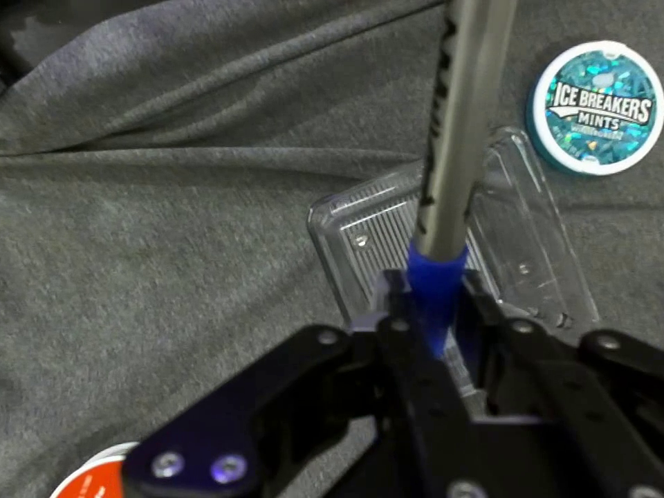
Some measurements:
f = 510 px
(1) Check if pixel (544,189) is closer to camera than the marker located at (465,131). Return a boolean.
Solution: false
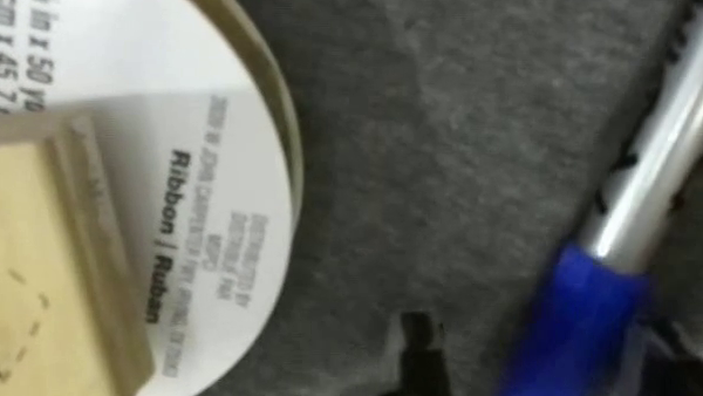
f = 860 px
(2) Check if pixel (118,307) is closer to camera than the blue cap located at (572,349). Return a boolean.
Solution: true
